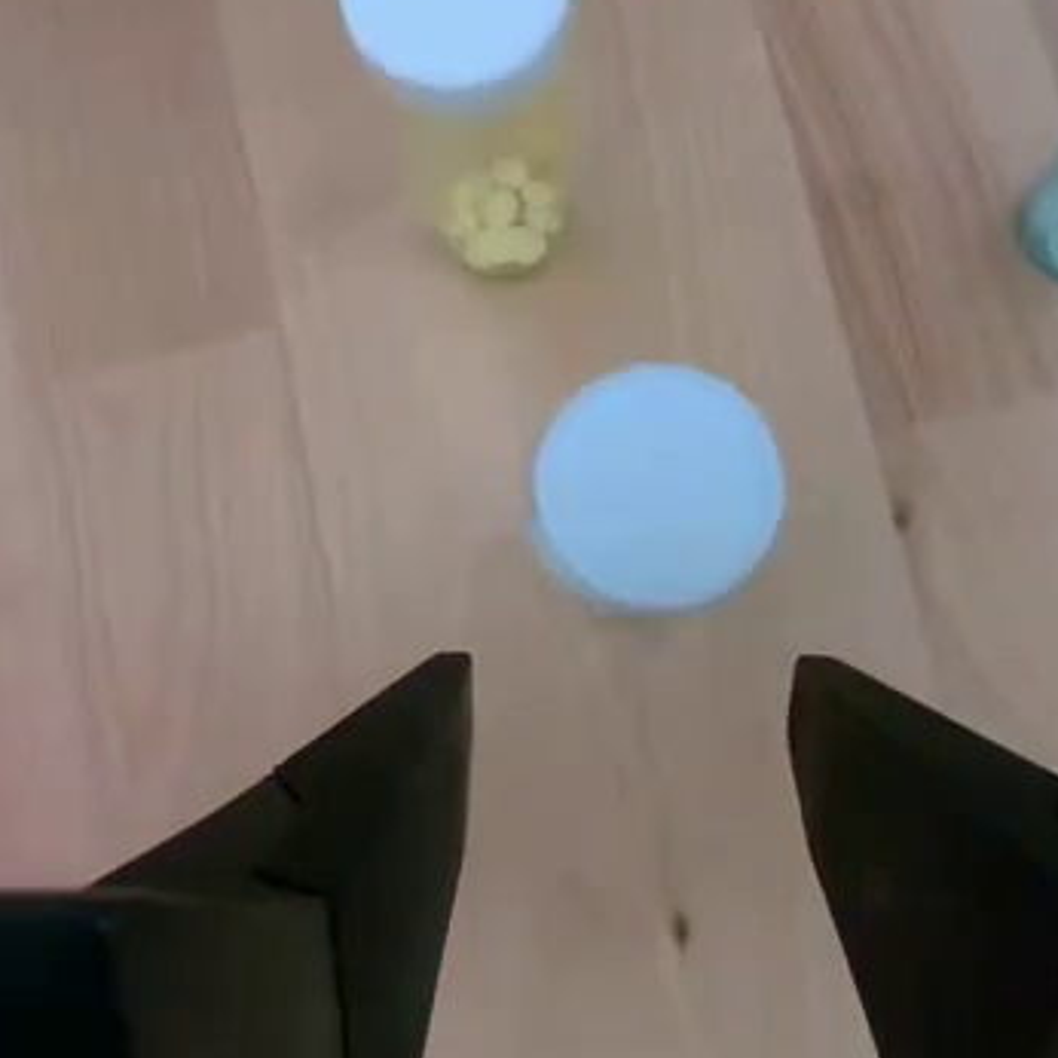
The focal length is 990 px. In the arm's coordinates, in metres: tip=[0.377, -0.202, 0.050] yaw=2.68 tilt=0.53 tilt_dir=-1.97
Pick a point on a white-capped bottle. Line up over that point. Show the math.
White-capped bottle: at (655, 487)
Spot straight below the gripper: (617, 719)
Gap right in the image ≈ 0.002 m
Gap up in the image ≈ 0.022 m
Image right, in the arm's axes = (cos(yaw), sin(yaw)) = (cos(2.68), sin(2.68)) = (-0.895, 0.445)
Image up, in the arm's axes = (-sin(yaw), cos(yaw)) = (-0.445, -0.895)
Move = gap right × image right + gap up × image up = 0.002 × (-0.895, 0.445) + 0.022 × (-0.445, -0.895) = (-0.012, -0.019) m
Goal = tip + move = (0.377, -0.202) + (-0.012, -0.019) = (0.365, -0.221) m
Distance to move = √((-0.012)² + (-0.019)²) = 0.022 m
Lined up to begin with (within 0.02 m)? 0.022 ≥ 0.02, so no
